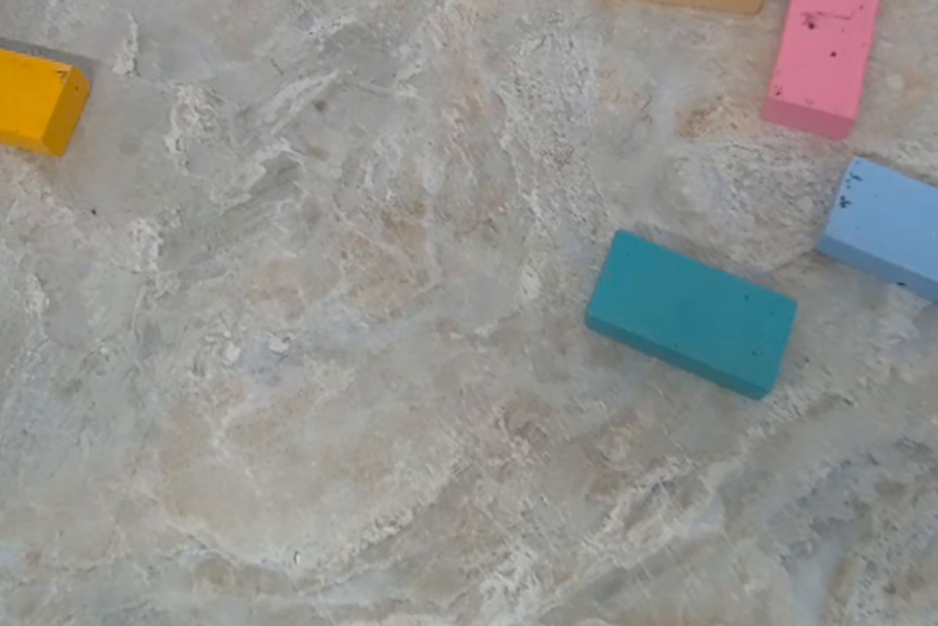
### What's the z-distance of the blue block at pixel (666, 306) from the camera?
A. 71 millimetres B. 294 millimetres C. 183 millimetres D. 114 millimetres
B

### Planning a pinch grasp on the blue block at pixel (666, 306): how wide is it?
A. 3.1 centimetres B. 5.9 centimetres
A

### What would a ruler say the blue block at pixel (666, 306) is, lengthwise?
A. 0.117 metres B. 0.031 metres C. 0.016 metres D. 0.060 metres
D

